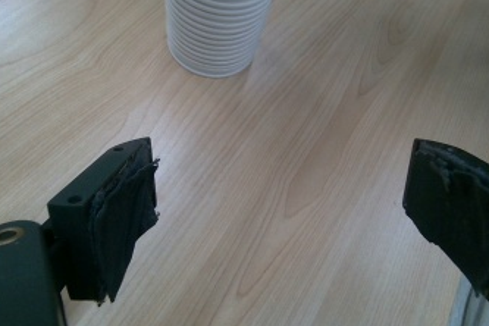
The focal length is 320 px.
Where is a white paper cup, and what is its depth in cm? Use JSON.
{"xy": [216, 3], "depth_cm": 19.0}
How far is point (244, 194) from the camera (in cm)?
21.7
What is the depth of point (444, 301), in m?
0.21
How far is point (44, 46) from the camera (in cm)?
23.3
